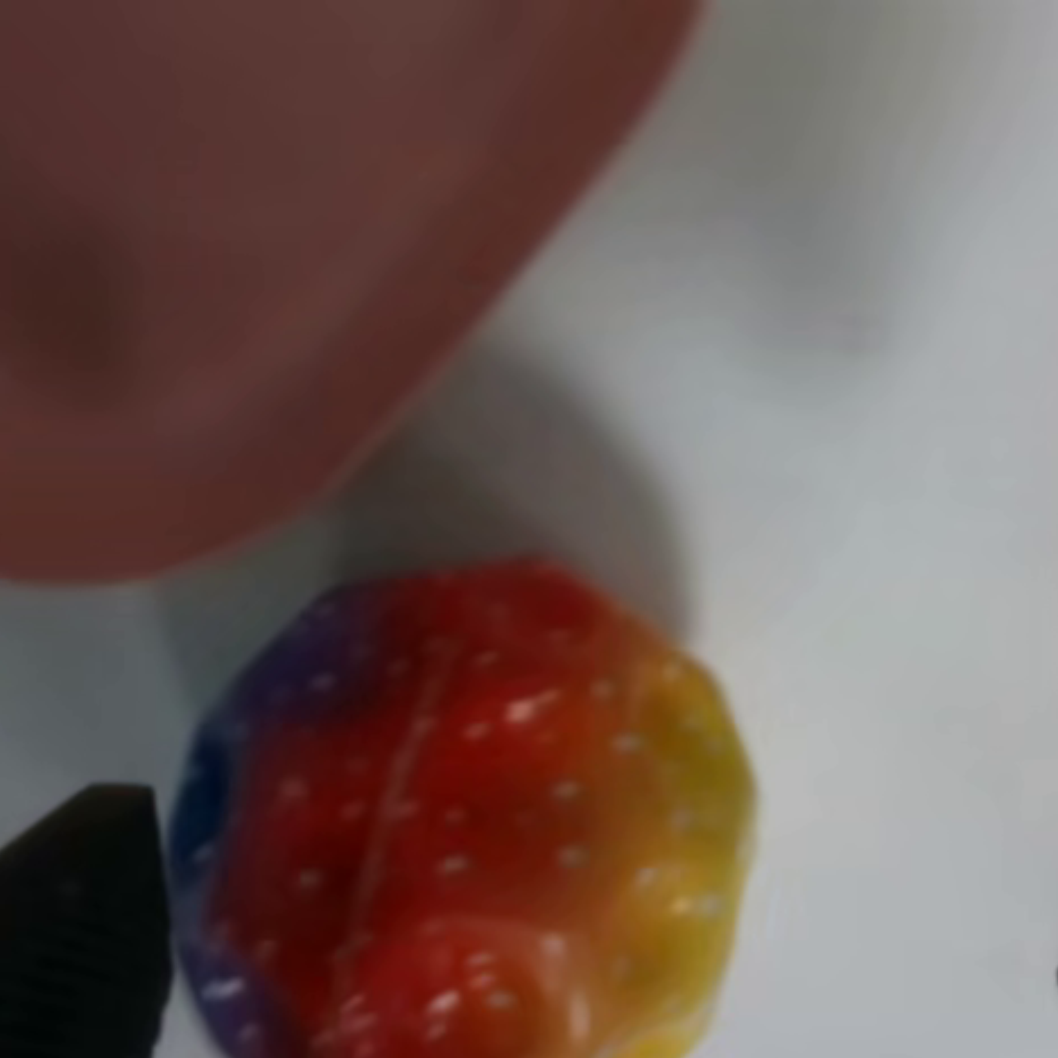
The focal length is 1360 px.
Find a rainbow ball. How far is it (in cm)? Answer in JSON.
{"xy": [460, 826], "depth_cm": 12.8}
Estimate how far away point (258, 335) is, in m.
0.157
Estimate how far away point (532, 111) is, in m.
0.148
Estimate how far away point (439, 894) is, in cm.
12.6
